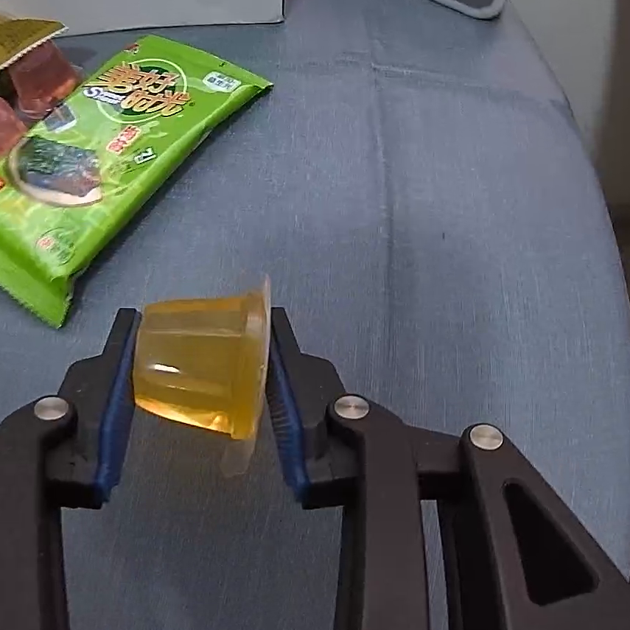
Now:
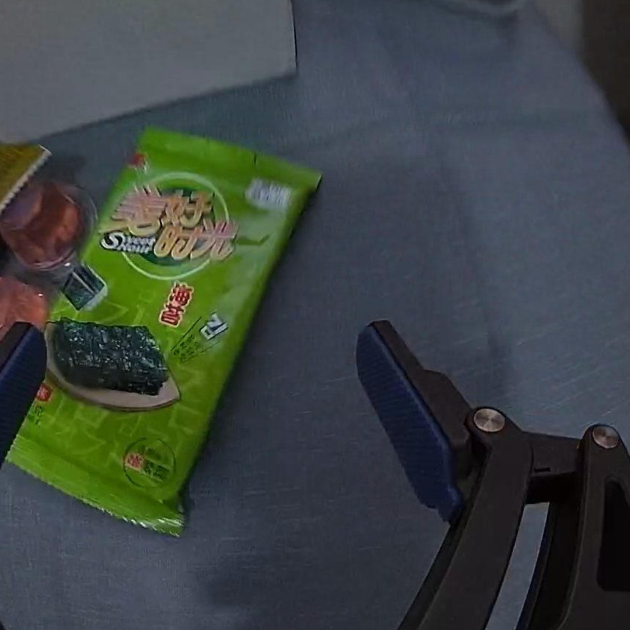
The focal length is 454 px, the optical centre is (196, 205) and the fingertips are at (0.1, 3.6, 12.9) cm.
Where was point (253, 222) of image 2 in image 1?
[203, 98]
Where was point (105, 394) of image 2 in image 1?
[45, 192]
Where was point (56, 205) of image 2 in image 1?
[61, 69]
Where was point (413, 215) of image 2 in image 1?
[343, 126]
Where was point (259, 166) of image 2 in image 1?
[223, 68]
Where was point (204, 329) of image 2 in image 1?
[137, 157]
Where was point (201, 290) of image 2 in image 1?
[146, 133]
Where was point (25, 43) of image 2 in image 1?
out of view
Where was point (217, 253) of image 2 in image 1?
[166, 111]
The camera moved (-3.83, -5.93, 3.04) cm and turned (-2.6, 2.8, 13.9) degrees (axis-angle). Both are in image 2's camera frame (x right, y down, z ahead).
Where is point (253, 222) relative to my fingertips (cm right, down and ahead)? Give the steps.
Match in image 1: (203, 98)
Lens distortion: small
Without the rotation = (203, 98) rotated by (2.6, -2.8, -13.9) degrees = (152, 80)
Shift in y = 80 - 222 = -142 px
Pixels from centre = 80 - 205 = -125 px
Depth = (focal length × move down - pixels from centre × move ahead) / shift = (454 × (-5.93) - (-125) × 3.04) / (-142) = (-2692.22 - (-380)) / (-142) = -2312.22 / (-142) = 16.3 cm
Right of the camera = (x - centre x) × depth / focal length = (253 - 196) × 16.3 / 454 = 2.0 cm
Down from the camera = (y - centre y) × depth / focal length = (222 - 205) × 16.3 / 454 = 0.6 cm
From the fingertips = (right, down, depth) - fingertips = (2.0, 0.6, 16.3) - (0.1, 3.6, 12.9) = (1.9, -3.0, 3.4) cm
Between the fingers? no
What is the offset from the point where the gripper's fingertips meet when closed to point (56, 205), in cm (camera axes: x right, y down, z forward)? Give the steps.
Match in image 1: (61, 69)
Lens distortion: small
Without the rotation = (61, 69) rotated by (2.6, -2.8, -13.9) degrees = (2, 84)
Shift in y = 84 - 205 = -121 px
Pixels from centre = 84 - 205 = -121 px
Depth = (focal length × move down - pixels from centre × move ahead) / shift = (454 × (-5.93) - (-121) × 3.04) / (-121) = (-2692.22 - (-367.84)) / (-121) = -2324.38 / (-121) = 19.2 cm
Right of the camera ≈ -6.1 cm
Down from the camera ≈ 0.0 cm
From the fingertips = (right, down, depth) - fingertips = (-6.1, 0.0, 19.2) - (0.1, 3.6, 12.9) = (-6.2, -3.6, 6.3) cm
Between the fingers? no
